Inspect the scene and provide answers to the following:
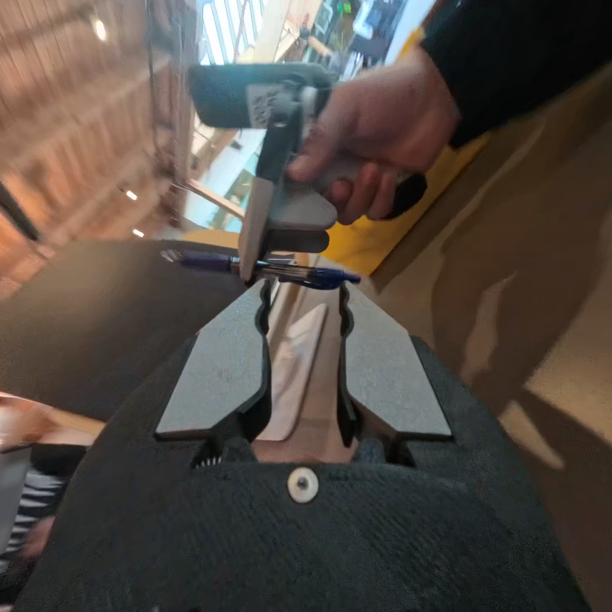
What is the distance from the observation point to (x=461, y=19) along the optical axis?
154 mm

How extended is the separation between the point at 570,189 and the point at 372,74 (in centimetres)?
14.7

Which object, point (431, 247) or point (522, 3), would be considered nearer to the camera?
point (522, 3)

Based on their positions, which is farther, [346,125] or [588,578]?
[346,125]

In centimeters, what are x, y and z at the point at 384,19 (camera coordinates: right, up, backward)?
(95.9, 351.5, -314.8)

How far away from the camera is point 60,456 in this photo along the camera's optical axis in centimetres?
103.6

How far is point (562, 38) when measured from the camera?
14.4 cm

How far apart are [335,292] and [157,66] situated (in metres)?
5.028

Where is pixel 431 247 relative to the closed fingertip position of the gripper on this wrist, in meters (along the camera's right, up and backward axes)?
(0.128, 0.045, -0.108)

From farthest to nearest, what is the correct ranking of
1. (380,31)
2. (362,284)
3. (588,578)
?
(380,31) > (362,284) > (588,578)

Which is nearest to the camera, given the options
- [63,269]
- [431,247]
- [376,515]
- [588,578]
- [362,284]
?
[376,515]

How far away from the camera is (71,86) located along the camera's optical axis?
285.4cm

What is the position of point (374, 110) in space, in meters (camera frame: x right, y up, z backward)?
(0.046, 0.132, -0.173)

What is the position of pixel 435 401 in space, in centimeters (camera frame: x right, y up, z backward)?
(3.5, -2.6, -7.0)

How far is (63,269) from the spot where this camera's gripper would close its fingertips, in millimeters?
504

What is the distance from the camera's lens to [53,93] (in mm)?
2707

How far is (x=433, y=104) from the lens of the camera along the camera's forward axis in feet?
0.573

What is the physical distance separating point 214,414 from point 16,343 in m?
0.449

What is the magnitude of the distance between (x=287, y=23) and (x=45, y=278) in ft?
23.209

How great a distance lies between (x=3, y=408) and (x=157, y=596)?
5463 millimetres

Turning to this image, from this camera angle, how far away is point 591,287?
129 millimetres

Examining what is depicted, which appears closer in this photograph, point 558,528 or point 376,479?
point 376,479

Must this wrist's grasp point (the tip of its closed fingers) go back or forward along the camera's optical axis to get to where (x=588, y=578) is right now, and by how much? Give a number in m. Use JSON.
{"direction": "back", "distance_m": 0.062}

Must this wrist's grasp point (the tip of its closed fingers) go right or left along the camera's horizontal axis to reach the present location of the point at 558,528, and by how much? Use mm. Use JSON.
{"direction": "right", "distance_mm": 100}

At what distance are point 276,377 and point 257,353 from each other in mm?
389

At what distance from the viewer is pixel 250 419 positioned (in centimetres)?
6.9

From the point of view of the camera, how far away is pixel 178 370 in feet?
0.258
